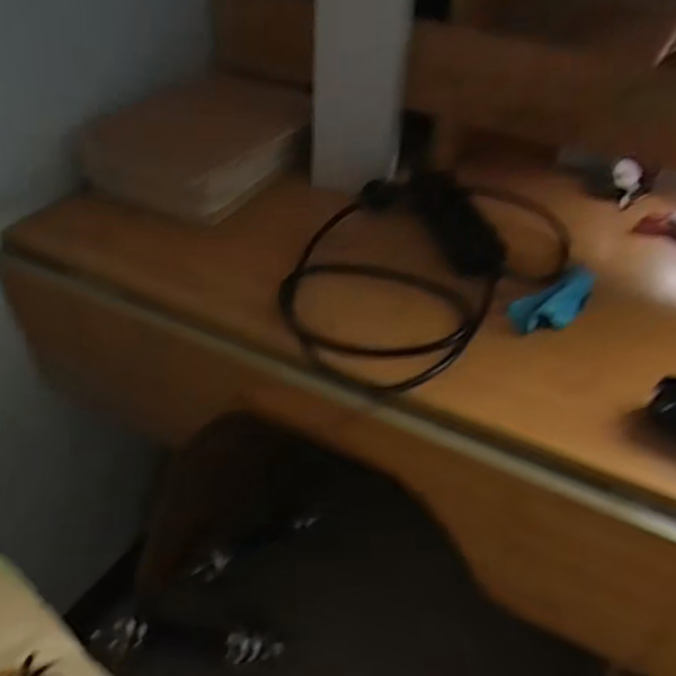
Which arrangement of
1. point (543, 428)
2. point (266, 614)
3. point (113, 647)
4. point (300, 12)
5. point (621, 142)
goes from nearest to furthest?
point (543, 428) → point (300, 12) → point (621, 142) → point (113, 647) → point (266, 614)

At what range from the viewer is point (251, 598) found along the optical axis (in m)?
1.281

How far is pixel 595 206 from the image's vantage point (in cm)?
89.3

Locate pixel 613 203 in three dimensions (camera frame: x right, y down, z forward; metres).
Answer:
(0.332, -0.162, 0.898)

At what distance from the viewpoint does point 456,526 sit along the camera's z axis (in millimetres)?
659

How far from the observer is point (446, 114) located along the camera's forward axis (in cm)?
89.0

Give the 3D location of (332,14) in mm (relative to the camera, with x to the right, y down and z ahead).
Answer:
(-5, -329, 761)

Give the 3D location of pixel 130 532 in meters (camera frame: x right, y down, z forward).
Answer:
(-0.318, 0.297, 1.106)

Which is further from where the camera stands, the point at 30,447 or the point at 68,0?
the point at 30,447

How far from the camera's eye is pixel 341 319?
680 mm

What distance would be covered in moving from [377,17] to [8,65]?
0.371 m

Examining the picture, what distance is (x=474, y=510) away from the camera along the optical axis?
634 mm

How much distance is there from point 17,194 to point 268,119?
29.4cm

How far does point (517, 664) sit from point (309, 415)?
657mm

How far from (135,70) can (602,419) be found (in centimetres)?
62.2

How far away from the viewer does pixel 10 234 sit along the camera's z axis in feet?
2.501

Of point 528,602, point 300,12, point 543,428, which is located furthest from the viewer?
point 300,12

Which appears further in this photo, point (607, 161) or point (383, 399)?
point (607, 161)

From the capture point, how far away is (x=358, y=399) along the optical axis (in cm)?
61.9

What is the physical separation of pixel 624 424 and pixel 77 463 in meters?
0.683

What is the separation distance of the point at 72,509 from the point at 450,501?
1.835 feet

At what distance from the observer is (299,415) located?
690 mm

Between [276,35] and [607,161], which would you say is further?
[607,161]
